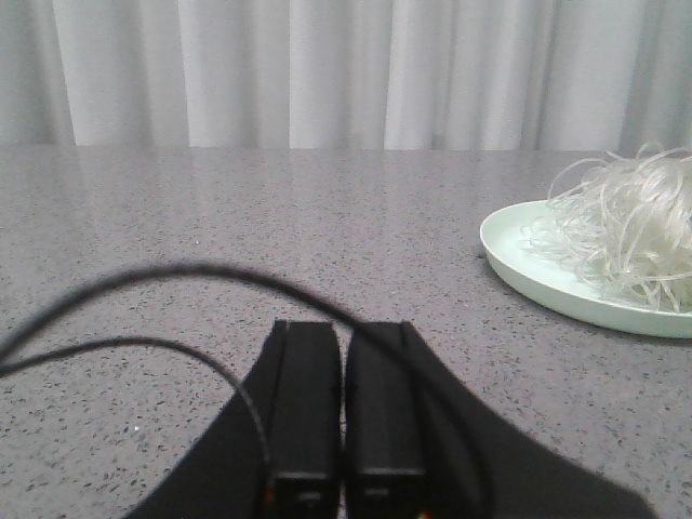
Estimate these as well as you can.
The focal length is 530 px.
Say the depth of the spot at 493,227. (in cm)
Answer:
roughly 39.8 centimeters
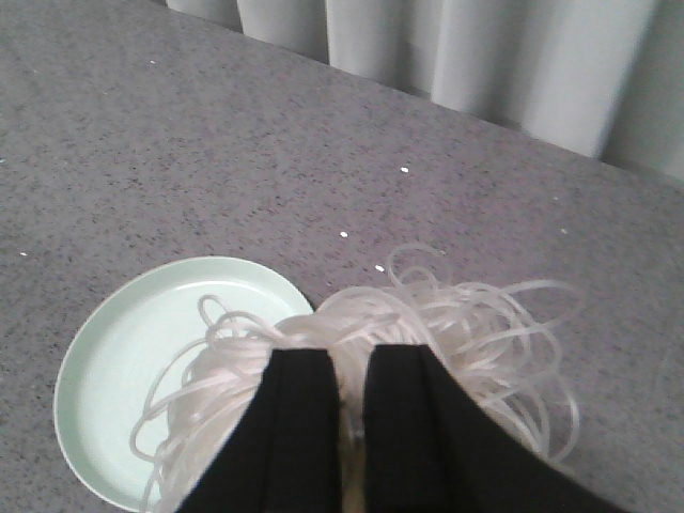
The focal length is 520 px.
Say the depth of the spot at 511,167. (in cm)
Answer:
roughly 49.8 centimeters
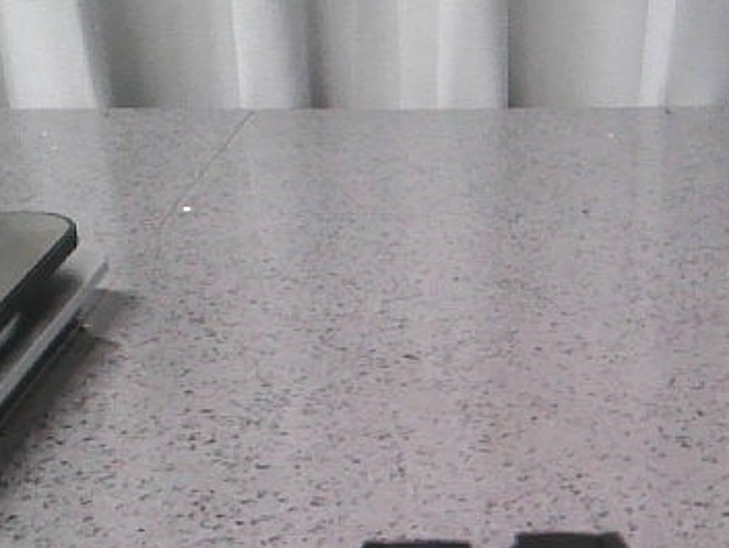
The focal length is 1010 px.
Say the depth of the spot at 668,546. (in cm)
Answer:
roughly 25.0 centimeters
